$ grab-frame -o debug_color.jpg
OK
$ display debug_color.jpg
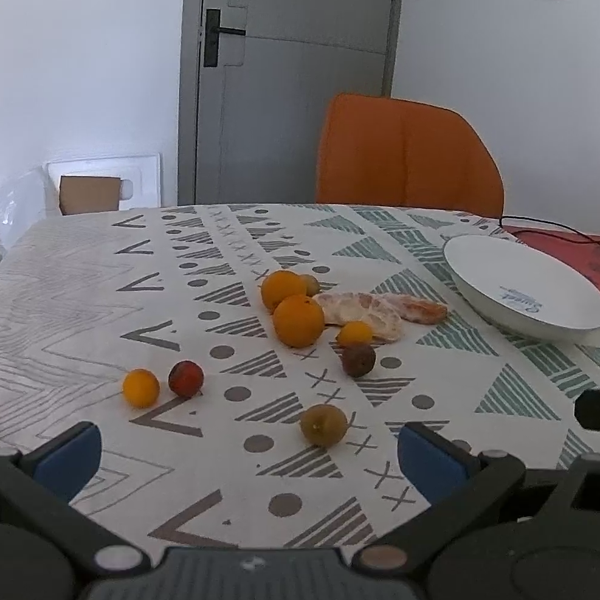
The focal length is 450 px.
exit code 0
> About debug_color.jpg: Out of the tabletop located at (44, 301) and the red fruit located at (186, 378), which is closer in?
The red fruit
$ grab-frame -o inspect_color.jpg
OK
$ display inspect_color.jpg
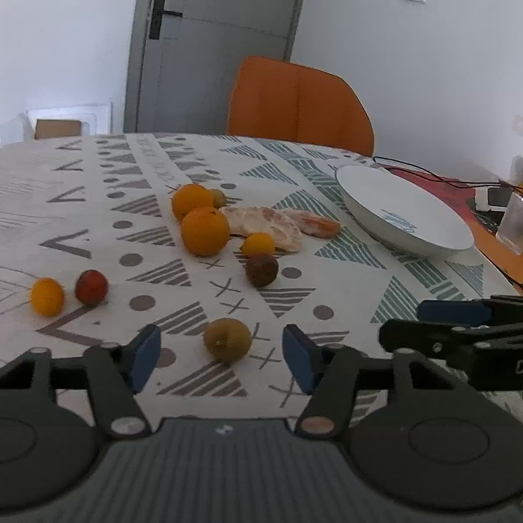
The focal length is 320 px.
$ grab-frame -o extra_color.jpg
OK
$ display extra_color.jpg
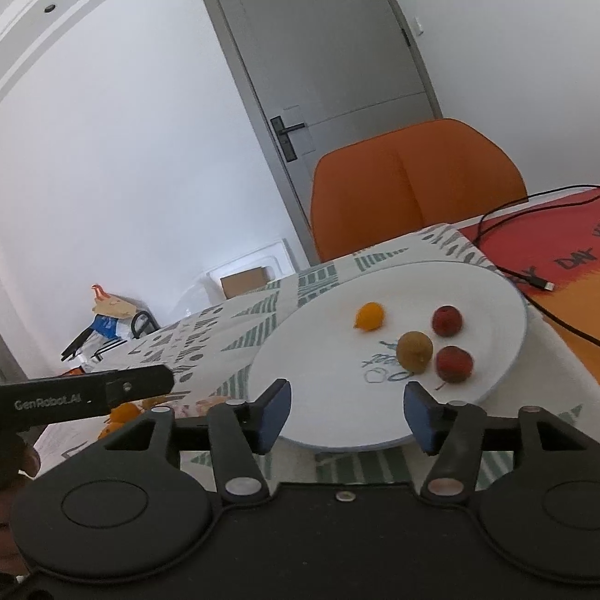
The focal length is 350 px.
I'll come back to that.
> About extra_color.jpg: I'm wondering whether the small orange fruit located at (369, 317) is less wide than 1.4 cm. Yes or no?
No
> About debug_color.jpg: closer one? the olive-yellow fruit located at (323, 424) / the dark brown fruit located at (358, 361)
The olive-yellow fruit
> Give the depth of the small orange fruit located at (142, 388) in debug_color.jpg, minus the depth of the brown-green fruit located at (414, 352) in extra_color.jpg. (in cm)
5 cm
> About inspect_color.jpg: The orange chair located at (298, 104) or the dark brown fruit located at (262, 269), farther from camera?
The orange chair
